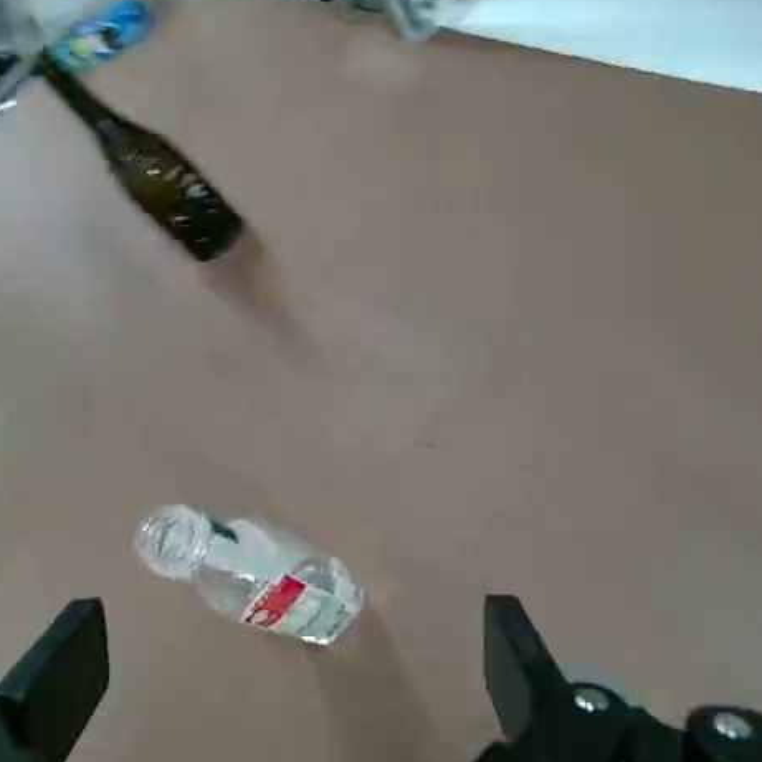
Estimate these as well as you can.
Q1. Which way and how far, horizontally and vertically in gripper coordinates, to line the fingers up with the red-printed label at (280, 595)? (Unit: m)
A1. 0.029 metres to the left and 0.123 metres down

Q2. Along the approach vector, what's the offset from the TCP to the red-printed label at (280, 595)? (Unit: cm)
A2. 25.6 centimetres

